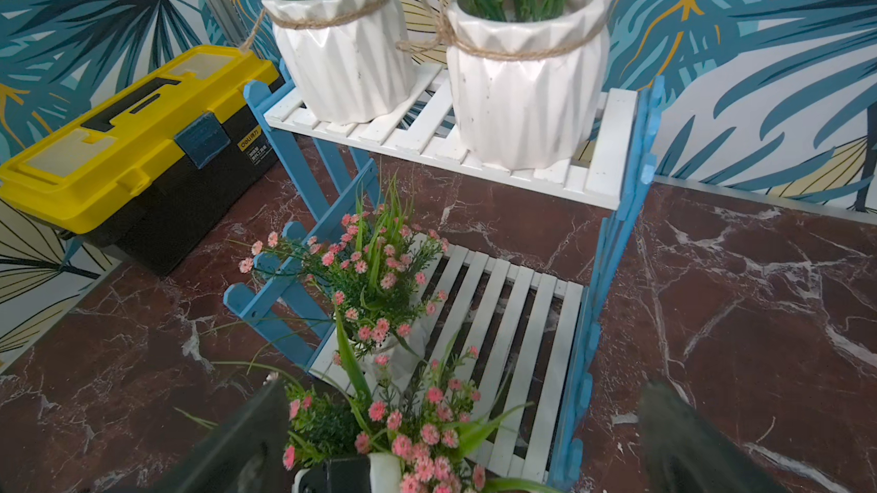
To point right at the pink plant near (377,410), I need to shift 2.0 inches left and 4.2 inches down.
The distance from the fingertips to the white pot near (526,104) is 5.2 inches.
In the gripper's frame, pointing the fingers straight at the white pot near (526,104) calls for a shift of 1.2 inches right and 1.9 inches up.
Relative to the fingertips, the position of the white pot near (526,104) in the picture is higher.
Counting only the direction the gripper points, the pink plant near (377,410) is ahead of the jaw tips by 2.7 inches.
